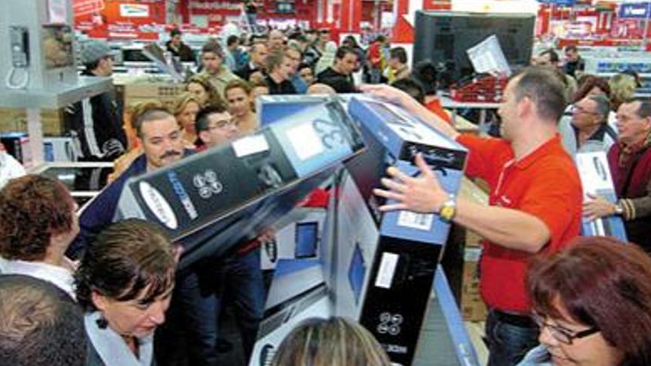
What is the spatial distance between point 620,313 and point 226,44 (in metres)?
12.2

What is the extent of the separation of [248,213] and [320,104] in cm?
38

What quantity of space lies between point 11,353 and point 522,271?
171 centimetres

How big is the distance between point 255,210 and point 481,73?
485 centimetres

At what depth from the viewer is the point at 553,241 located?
208cm

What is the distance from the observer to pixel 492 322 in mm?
2447

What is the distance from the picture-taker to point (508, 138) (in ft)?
7.79

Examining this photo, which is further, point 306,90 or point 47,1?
point 306,90

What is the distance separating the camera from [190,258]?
2054mm

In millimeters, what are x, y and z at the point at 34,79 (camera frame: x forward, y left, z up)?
(3676, 1655, 588)

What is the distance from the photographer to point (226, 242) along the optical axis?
2.19 m

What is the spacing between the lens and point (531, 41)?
7.22 metres

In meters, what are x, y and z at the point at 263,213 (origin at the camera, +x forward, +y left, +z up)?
(1.99, 0.19, -0.09)

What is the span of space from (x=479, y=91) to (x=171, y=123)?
393 centimetres

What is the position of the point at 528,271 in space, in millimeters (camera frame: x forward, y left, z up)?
(1534, -483, -210)

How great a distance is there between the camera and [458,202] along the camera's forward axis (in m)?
1.73

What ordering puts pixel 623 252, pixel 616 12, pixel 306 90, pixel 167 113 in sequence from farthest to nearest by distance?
pixel 616 12 > pixel 306 90 > pixel 167 113 > pixel 623 252

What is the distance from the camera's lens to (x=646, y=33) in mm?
18325

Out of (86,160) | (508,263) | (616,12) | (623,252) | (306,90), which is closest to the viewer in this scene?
(623,252)

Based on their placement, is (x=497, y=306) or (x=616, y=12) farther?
(x=616, y=12)

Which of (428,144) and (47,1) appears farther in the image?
(47,1)

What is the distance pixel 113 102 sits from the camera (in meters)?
5.11

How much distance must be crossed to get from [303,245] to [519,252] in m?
1.00
